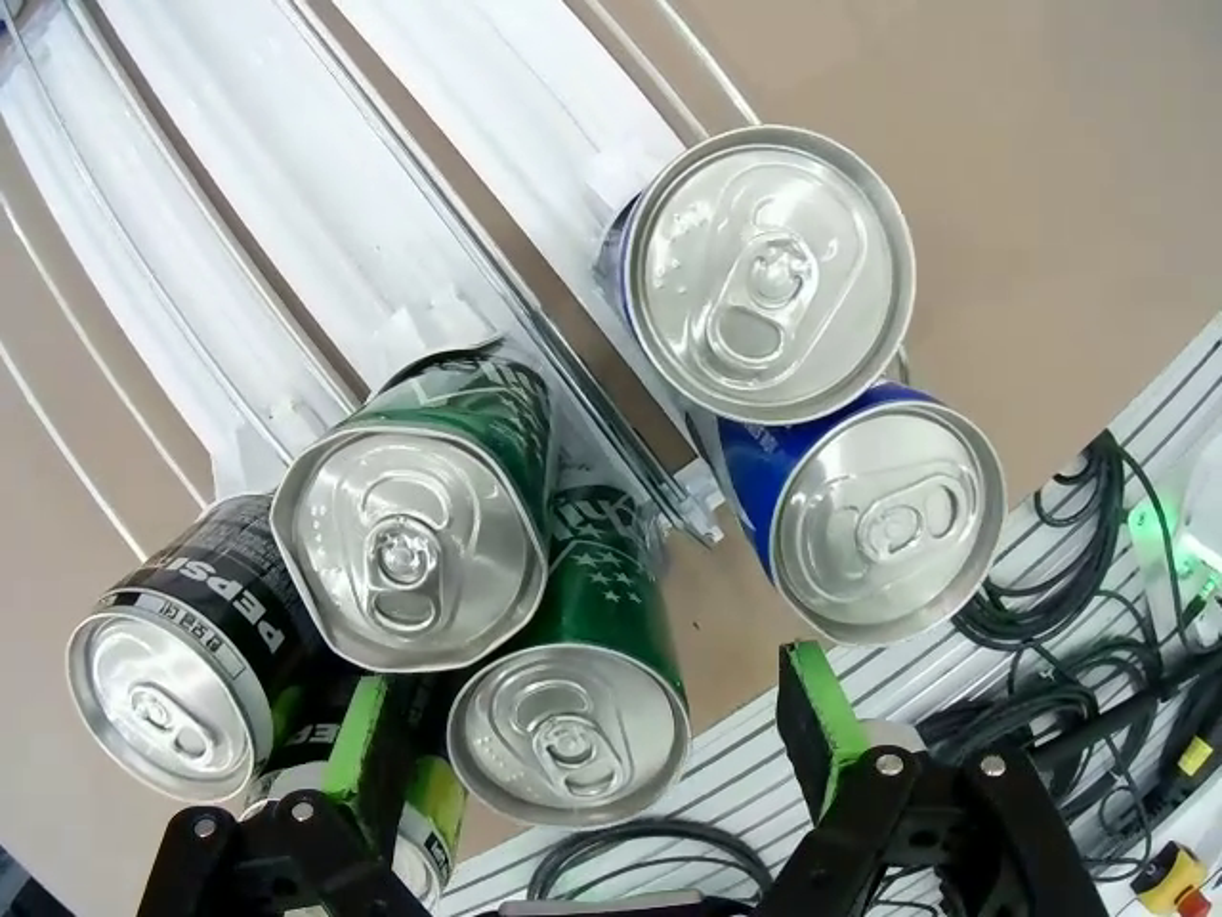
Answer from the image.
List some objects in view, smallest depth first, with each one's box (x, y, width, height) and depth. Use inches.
1. blue soda can: [594, 124, 321, 300], 4.3 in
2. black and green can: [242, 672, 226, 235], 4.6 in
3. green soda can: [271, 344, 285, 328], 4.8 in
4. blue soda can: [689, 382, 317, 264], 4.8 in
5. green soda can: [447, 476, 244, 353], 5.3 in

